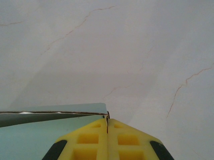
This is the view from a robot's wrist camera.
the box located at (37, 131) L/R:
left
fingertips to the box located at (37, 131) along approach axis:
3.3 inches
